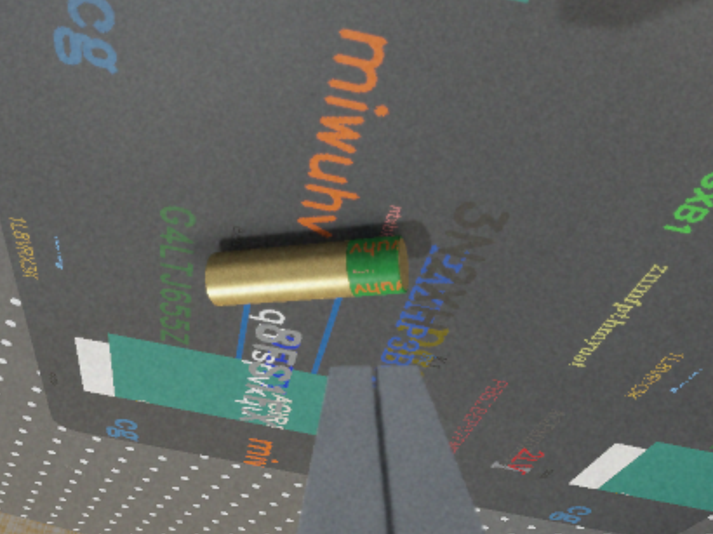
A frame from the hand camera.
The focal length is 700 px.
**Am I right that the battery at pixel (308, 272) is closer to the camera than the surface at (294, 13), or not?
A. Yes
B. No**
B

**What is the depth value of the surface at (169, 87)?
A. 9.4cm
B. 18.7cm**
B

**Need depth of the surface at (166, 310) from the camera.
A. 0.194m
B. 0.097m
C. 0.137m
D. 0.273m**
D

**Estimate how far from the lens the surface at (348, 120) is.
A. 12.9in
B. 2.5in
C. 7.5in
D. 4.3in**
C

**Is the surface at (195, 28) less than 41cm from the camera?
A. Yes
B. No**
A

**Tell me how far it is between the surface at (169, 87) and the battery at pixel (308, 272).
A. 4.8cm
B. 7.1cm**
B

